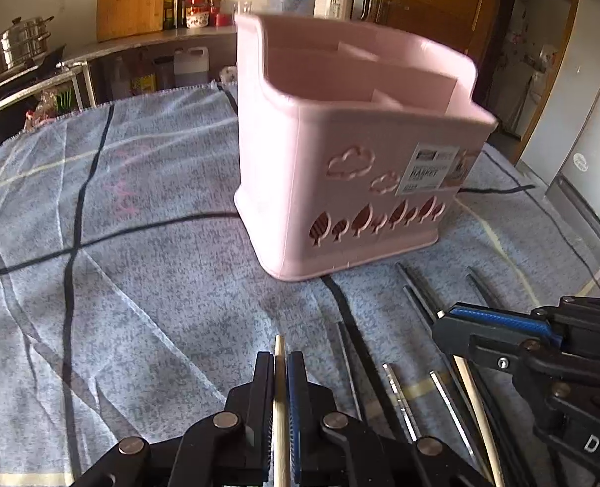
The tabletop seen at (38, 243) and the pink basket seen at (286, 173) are 19.9 centimetres apart.
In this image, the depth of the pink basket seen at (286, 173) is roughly 13.6 centimetres.
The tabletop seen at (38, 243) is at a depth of 17.2 centimetres.
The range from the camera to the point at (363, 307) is 17.3 centimetres.
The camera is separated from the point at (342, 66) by 14.1 centimetres.
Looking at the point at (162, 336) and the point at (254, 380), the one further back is the point at (162, 336).
